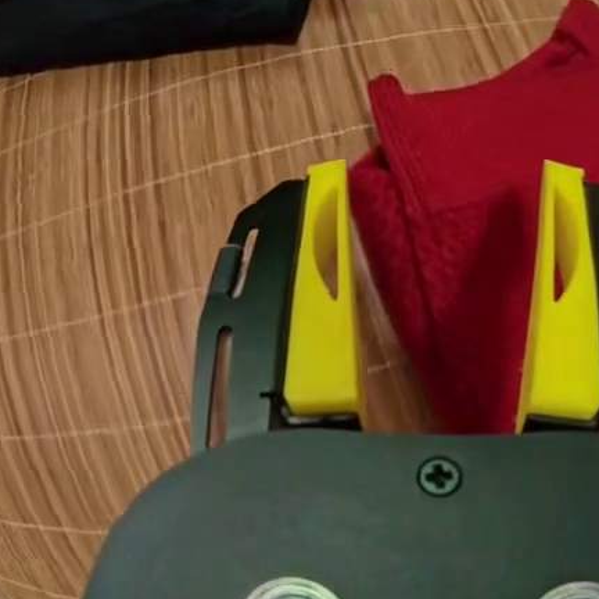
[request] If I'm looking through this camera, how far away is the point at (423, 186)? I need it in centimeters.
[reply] Approx. 21.4 centimeters
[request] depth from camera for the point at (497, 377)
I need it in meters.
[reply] Approx. 0.213 meters
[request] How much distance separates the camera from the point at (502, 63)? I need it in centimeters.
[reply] Approx. 25.0 centimeters
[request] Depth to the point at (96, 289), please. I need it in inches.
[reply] Approx. 11.7 inches
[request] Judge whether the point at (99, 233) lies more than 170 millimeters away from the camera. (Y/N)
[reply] Y
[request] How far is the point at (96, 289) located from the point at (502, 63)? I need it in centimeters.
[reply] Approx. 37.8 centimeters
